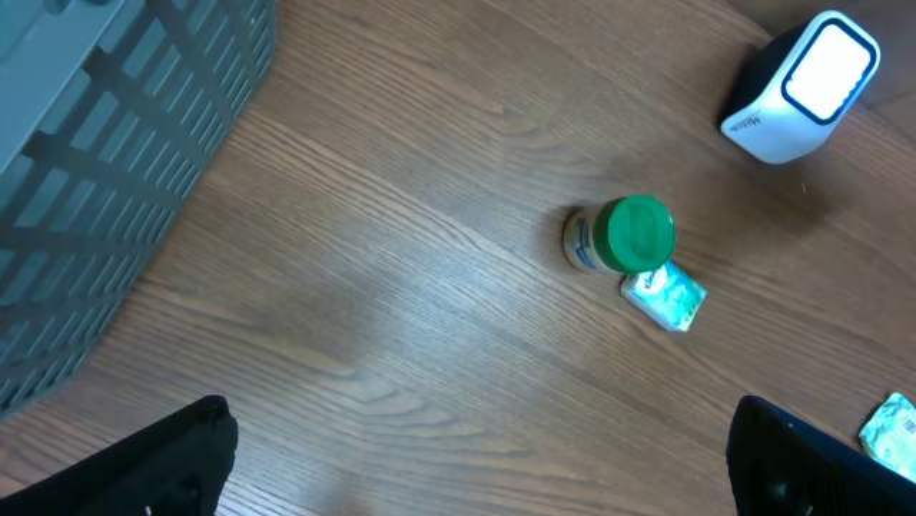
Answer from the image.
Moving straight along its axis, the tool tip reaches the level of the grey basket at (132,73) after 13.4 centimeters.
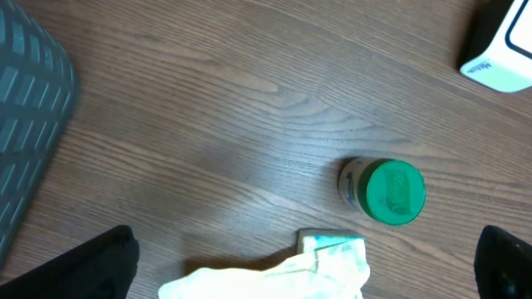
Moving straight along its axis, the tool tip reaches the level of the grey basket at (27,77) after 14.6 centimeters.
